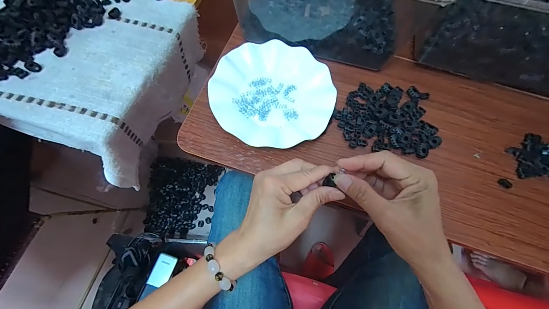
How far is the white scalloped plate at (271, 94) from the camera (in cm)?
36.6
